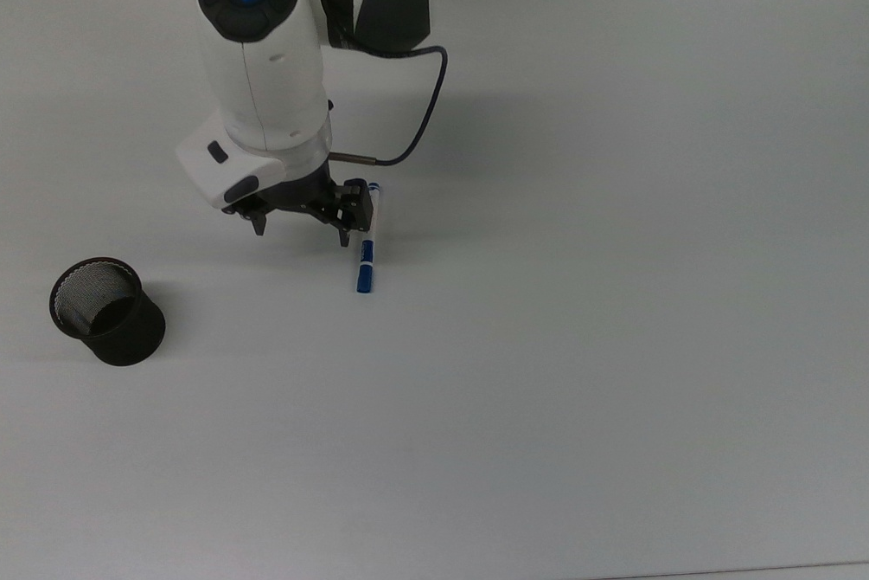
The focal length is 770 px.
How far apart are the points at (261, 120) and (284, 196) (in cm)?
11.9
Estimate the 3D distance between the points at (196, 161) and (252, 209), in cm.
13.8
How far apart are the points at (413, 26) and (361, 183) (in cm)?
18.5
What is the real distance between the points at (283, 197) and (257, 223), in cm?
12.0
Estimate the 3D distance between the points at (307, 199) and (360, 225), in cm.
8.0
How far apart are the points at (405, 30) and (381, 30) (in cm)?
1.8
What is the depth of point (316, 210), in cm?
75.3
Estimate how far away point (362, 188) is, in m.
0.748
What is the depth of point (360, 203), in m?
0.742
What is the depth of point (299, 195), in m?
0.698
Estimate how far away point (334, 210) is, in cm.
77.3
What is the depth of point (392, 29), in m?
0.603
